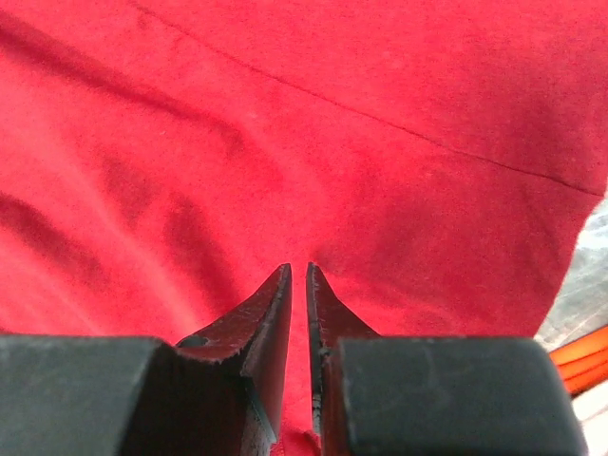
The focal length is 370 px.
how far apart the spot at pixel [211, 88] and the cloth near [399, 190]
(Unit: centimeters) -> 8.4 cm.
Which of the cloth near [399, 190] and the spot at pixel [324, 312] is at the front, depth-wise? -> The spot at pixel [324, 312].
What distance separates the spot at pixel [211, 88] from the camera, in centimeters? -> 14.2 cm.
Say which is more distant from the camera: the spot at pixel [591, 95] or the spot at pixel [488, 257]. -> The spot at pixel [488, 257].
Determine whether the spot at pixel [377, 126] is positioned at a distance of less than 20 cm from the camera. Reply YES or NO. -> YES.
